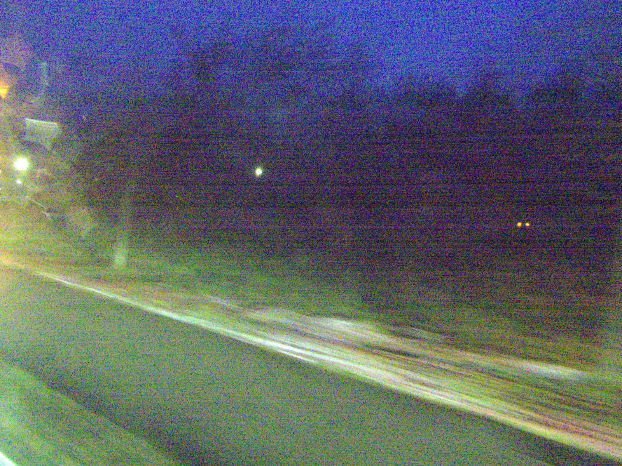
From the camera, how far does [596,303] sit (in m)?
8.54

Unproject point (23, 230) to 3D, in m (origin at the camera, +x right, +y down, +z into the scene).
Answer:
(-13.54, -0.14, 17.27)

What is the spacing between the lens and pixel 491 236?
11315 millimetres

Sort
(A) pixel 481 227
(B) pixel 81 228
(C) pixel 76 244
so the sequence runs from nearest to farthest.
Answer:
(A) pixel 481 227
(C) pixel 76 244
(B) pixel 81 228

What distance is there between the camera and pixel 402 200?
1332 cm

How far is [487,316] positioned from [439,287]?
1.36 m

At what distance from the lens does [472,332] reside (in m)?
7.96

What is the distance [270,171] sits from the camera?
15540 mm

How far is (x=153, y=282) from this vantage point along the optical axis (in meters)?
9.95

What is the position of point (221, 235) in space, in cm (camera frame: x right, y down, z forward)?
(-322, 9, 1356)

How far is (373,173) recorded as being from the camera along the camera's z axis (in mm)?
16970

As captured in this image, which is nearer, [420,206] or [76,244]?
[420,206]

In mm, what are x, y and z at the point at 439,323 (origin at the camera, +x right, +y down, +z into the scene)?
(2760, 1876, 8404)

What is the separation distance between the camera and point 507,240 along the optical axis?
36.2 ft

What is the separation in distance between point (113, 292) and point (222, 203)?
7.81 m

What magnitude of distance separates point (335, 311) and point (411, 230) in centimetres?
406

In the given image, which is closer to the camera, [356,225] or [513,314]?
[513,314]

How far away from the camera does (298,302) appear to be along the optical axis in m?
9.21

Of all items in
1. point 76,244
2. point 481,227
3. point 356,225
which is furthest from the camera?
point 76,244

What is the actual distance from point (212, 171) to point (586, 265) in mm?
14407

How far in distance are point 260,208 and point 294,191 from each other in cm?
155

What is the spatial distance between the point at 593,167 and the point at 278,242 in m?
8.87
